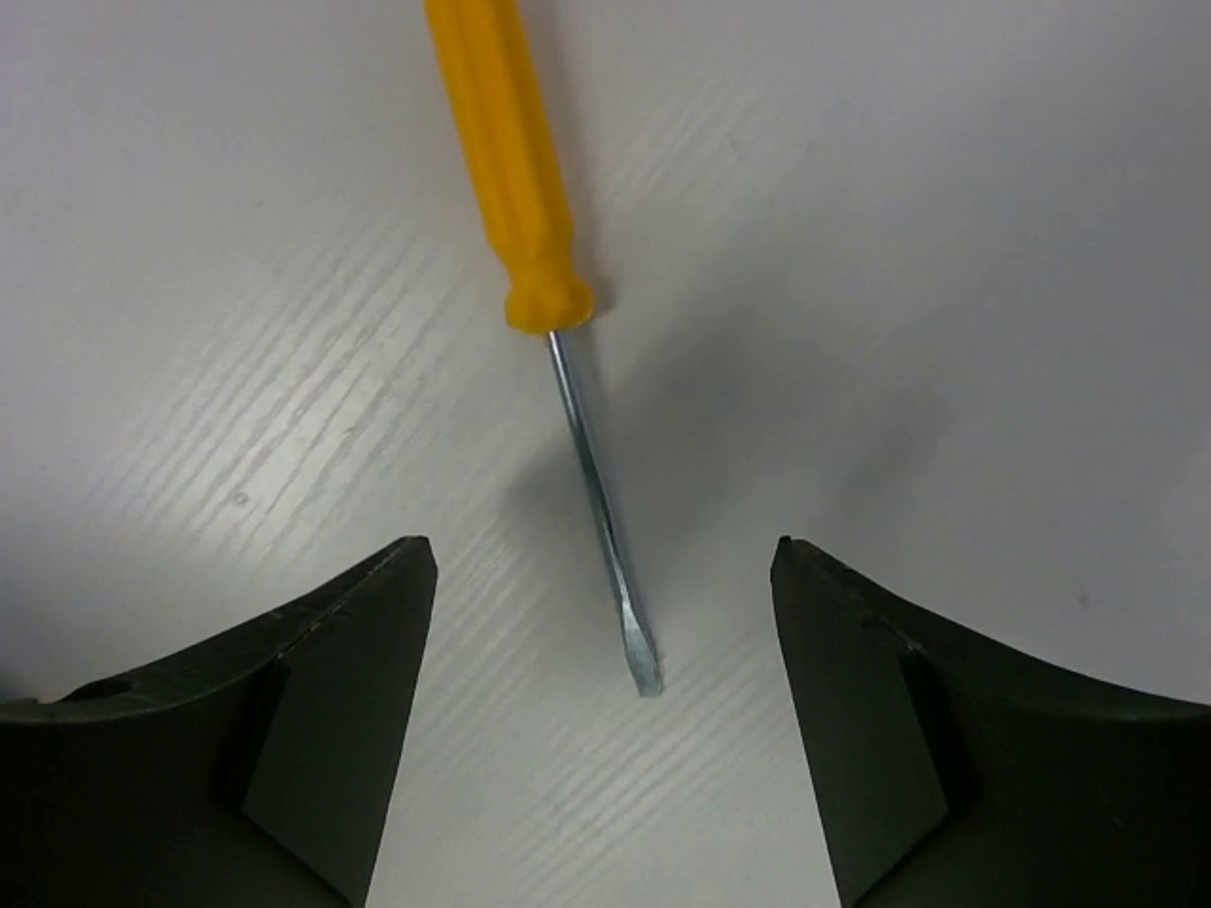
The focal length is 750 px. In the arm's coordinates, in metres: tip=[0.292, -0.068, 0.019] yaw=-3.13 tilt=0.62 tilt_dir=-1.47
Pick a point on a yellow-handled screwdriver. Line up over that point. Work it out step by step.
Yellow-handled screwdriver: at (489, 76)
Where the gripper would land: (605, 525)
Offset right in the picture ≈ -0.019 m
Offset up in the picture ≈ 0.090 m
Picture right, in the arm's axes = (cos(yaw), sin(yaw)) = (cos(-3.13), sin(-3.13)) = (-1.000, -0.012)
Picture up, in the arm's axes = (-sin(yaw), cos(yaw)) = (0.012, -1.000)
Move = offset right × picture right + offset up × picture up = -0.019 × (-1.000, -0.012) + 0.090 × (0.012, -1.000) = (0.020, -0.090) m
Goal = tip + move = (0.292, -0.068) + (0.020, -0.090) = (0.312, -0.158) m
Length of the move = √(0.020² + (-0.090)²) = 0.092 m
Lined up before moving (within 0.02 m)? 0.092 ≥ 0.02, so no
